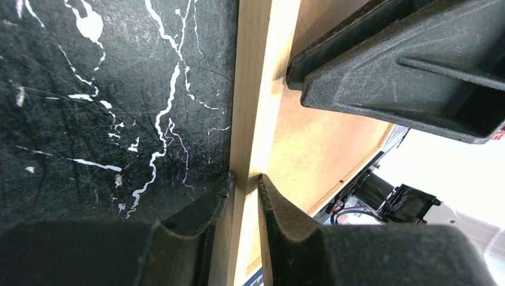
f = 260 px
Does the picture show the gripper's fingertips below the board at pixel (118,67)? Yes.
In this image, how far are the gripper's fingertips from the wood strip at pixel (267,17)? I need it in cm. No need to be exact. Estimated at 9 centimeters.
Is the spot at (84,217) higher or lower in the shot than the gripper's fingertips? The spot at (84,217) is lower in the shot.
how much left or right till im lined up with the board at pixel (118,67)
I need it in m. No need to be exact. My estimate is 0.03 meters to the left.
